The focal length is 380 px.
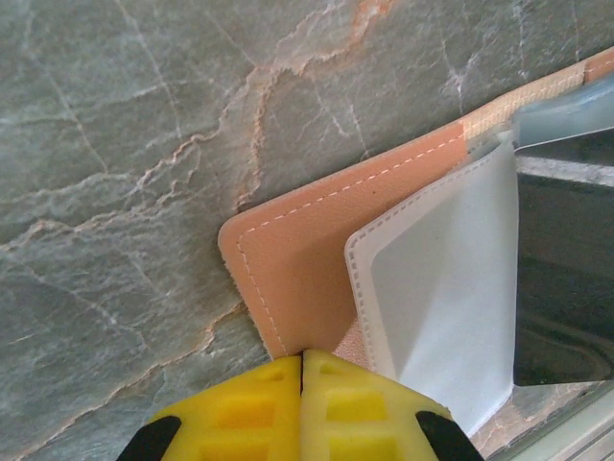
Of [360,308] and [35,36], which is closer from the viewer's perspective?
[35,36]

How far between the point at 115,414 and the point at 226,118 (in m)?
0.065

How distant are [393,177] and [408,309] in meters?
0.035

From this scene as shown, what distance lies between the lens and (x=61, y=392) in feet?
0.237

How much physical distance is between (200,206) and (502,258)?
0.084 meters

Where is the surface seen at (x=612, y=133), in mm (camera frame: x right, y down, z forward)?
(82, -26, 99)

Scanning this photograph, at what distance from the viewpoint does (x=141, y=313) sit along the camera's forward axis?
0.241 feet

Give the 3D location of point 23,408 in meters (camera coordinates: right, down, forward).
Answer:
(-0.052, 0.033, 0.070)

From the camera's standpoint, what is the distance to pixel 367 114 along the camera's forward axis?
3.11 inches

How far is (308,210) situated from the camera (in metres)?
0.077

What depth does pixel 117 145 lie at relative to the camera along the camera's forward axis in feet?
0.203

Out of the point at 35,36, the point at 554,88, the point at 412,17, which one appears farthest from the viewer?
the point at 554,88

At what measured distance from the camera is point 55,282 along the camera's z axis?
0.065 m

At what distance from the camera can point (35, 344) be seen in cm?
6.7

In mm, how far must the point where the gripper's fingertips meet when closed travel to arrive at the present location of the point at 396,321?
26

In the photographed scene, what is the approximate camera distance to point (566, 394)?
17.2 centimetres

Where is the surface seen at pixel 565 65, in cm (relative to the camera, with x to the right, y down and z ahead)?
(6.9, -4.4, 9.8)

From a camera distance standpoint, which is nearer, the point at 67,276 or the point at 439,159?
the point at 67,276

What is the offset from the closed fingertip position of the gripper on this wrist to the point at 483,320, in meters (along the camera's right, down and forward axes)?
(0.052, -0.009, 0.016)

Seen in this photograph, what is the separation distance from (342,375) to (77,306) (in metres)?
0.052

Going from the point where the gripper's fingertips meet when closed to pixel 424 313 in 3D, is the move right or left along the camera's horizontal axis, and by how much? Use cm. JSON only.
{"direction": "right", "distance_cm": 3.1}

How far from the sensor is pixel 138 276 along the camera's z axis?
71mm

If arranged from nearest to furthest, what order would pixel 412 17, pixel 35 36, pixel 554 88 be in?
1. pixel 35 36
2. pixel 412 17
3. pixel 554 88

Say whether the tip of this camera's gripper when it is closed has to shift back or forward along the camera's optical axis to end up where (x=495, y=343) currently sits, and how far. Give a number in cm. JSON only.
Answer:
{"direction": "forward", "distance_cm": 2.2}

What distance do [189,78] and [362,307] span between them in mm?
61

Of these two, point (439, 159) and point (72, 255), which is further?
point (439, 159)

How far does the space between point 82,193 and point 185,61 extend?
2.8 cm
